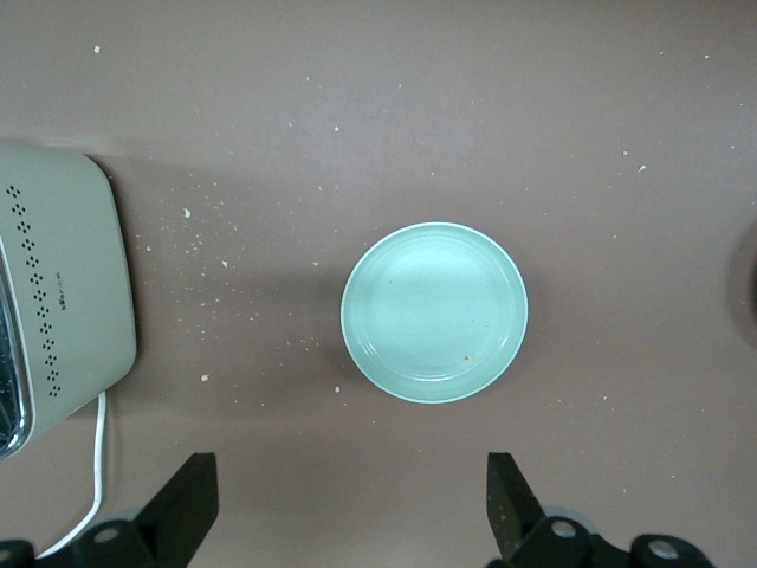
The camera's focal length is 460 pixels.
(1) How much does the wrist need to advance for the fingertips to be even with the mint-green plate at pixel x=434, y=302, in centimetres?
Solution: 34.1
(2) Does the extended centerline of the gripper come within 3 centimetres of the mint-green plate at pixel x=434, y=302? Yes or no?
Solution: No
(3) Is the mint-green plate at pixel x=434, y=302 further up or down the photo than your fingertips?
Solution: Up
